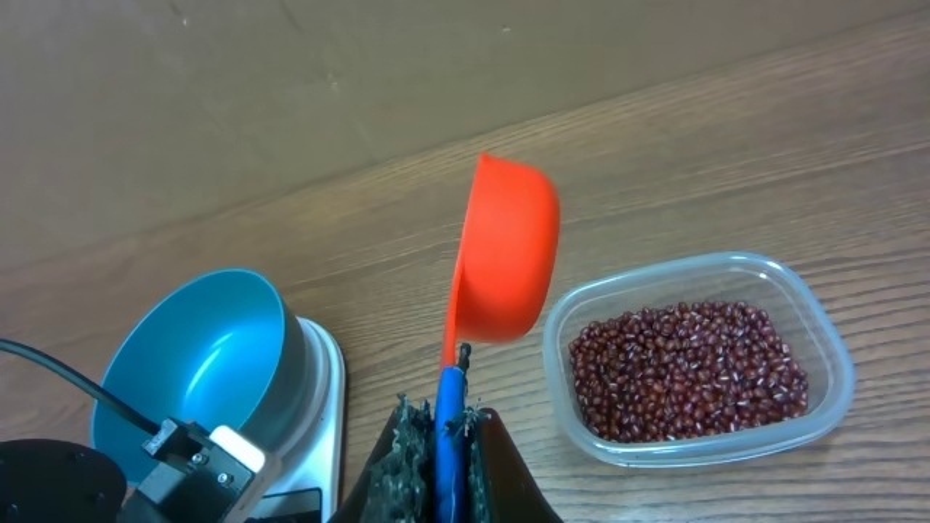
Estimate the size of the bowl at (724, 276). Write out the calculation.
Physical span ~ 15.7 cm
Edges: (550, 390), (837, 335)
Span in the image = sqrt((837 - 550)**2 + (390 - 335)**2) = 292 px
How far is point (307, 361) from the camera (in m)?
0.38
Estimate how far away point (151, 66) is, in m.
0.48
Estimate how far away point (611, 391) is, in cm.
30.1
